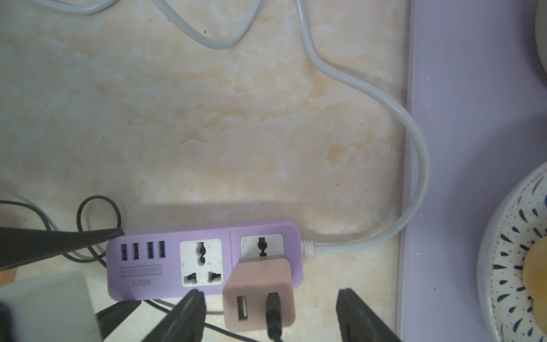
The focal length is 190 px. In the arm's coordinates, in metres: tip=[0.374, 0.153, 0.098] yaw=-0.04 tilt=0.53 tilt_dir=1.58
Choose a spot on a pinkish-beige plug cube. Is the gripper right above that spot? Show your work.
Pinkish-beige plug cube: pixel (258, 274)
Where the gripper would land: (273, 258)
Gap right in the image ~ -0.010 m
Gap up in the image ~ -0.006 m
Image right, in the arm's axes = (cos(yaw), sin(yaw)) = (cos(-0.04), sin(-0.04)) = (0.999, -0.040)
Image up, in the arm's axes = (-sin(yaw), cos(yaw)) = (0.040, 0.999)
Move = gap right * image right + gap up * image up = -0.010 * (0.999, -0.040) + (-0.006) * (0.040, 0.999) = (-0.010, -0.006) m
Goal = tip + move = (0.374, 0.153) + (-0.010, -0.006) = (0.364, 0.147) m
Length of the move = sqrt((-0.010)**2 + (-0.006)**2) = 0.012 m
Lined up (within 0.02 m)? 0.012 < 0.02, so yes
